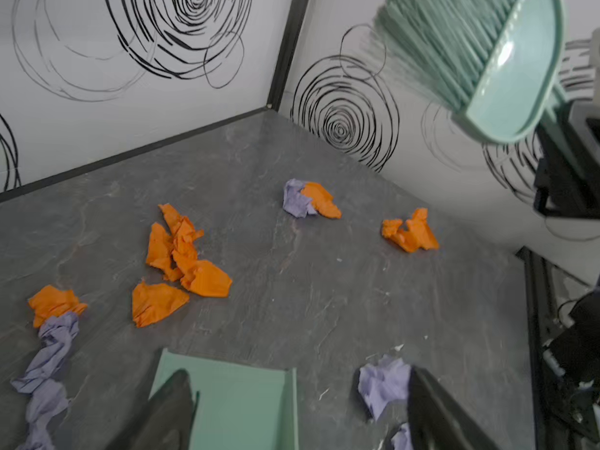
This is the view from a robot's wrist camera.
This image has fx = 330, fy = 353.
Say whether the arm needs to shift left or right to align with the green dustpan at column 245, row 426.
left
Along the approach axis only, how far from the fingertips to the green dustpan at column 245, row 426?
13.2 centimeters
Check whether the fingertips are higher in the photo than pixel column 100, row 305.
no
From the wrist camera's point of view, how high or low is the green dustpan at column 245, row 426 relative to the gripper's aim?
24.5 centimeters down
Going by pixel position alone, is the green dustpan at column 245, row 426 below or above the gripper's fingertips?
below
